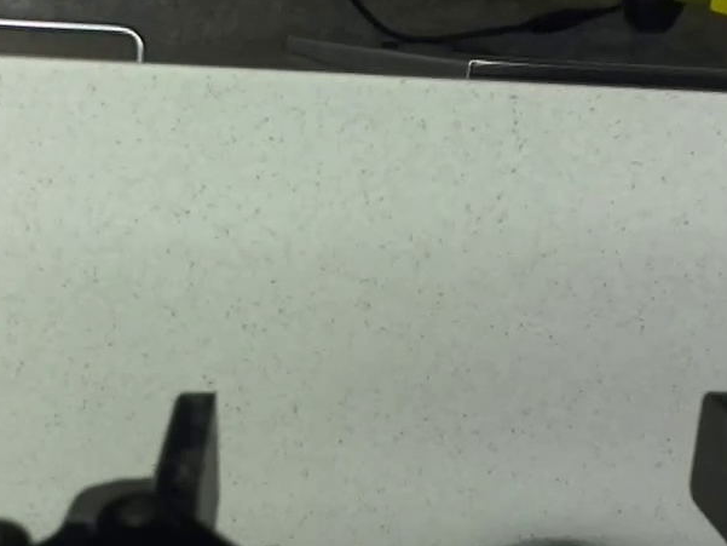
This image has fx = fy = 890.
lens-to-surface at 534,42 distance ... 52.9 inches
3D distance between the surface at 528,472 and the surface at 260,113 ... 10.4 inches
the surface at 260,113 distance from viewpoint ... 17.4 inches
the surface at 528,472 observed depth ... 21.0 inches
